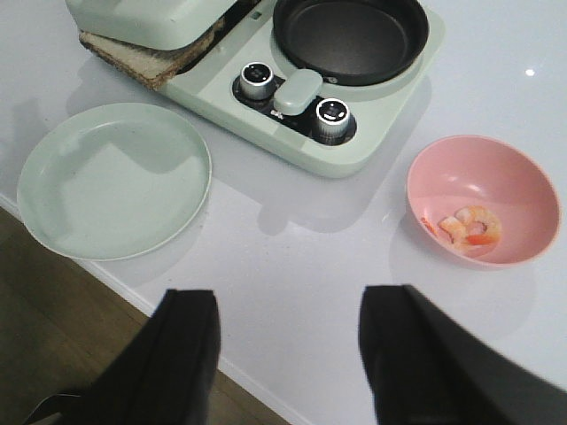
Can you measure the shrimp located at (x=466, y=222) to the point at (x=547, y=180) in centimeters?
=> 7.7 centimeters.
Give me the depth of the point at (x=131, y=37). Answer in centimeters.
=> 41.9 centimeters.
What's the distance from my viewpoint to the shrimp located at (x=466, y=222) in centimeters?
=> 41.8 centimeters.
From this vantage point, how far off is the point at (x=84, y=202) in centimeters?
=> 43.2 centimeters.
What is the direct line distance between the point at (x=143, y=61) and the point at (x=63, y=166) in centimeters?
=> 13.6 centimeters.
Please determine whether the point at (x=453, y=371) is closer to the camera than the point at (x=547, y=180).
=> Yes.
